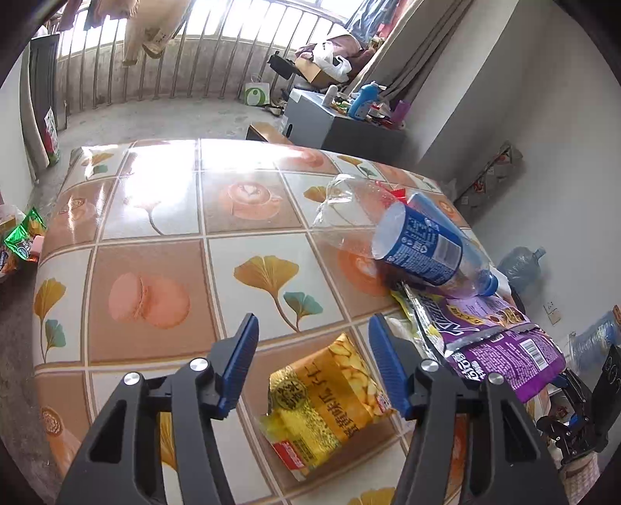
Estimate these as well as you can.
**Question:** Find the distance between the point at (394, 119) and the camera. Tell me briefly.
**Answer:** The point at (394, 119) sits about 1.020 metres away.

**Question:** is the camera less than 0.2 metres away from the point at (437, 216)
Write 1 for yes and 0 for no.
**Answer:** 0

**Question:** What distance separates the point at (366, 253) from the point at (413, 253)? Tell me briefly.
**Answer:** About 0.049 metres apart.

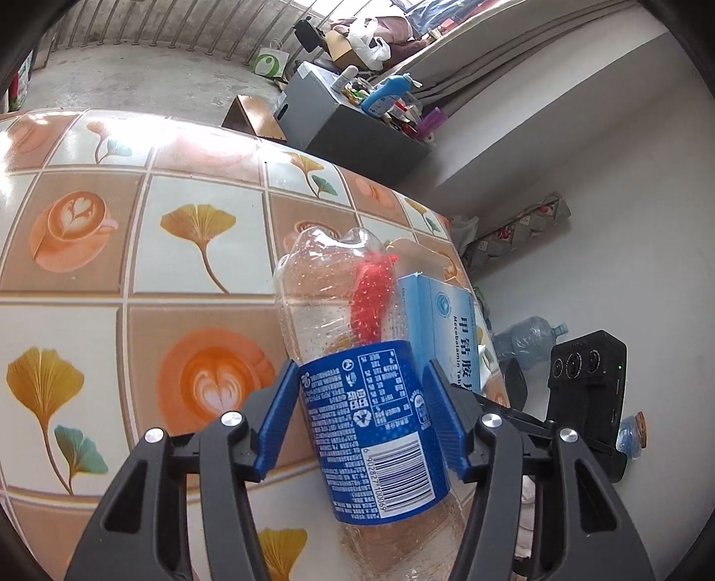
**Question:** Find the distance between the point at (175, 419) and the camera. Tell me briefly.
**Answer:** The point at (175, 419) sits about 0.101 metres away.

**Question:** is the camera less than 0.06 metres away from the point at (218, 394)
Write 1 for yes and 0 for no.
**Answer:** 0

**Question:** What distance separates the point at (536, 128) from the point at (228, 237)? Tell me briefly.
**Answer:** About 1.302 metres apart.

